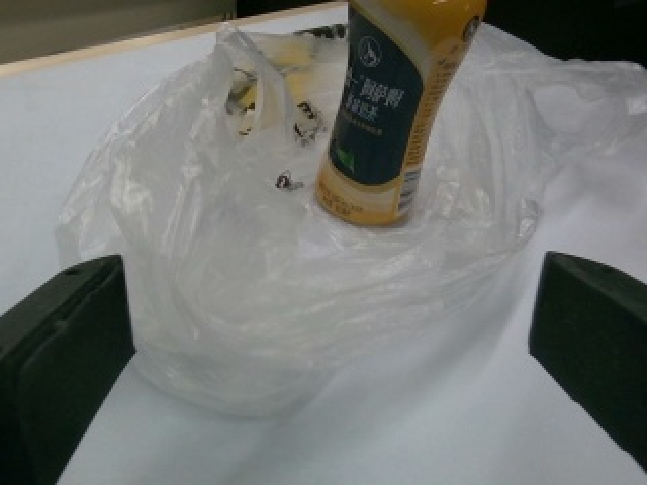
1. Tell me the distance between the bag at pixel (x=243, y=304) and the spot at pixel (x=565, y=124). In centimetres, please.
35.6
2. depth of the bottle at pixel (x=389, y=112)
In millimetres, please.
220
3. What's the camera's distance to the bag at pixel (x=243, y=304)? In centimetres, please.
20.7
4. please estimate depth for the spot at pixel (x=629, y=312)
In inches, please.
3.0
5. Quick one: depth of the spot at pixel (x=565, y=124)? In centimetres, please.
41.4
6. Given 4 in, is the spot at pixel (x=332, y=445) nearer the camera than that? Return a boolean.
false
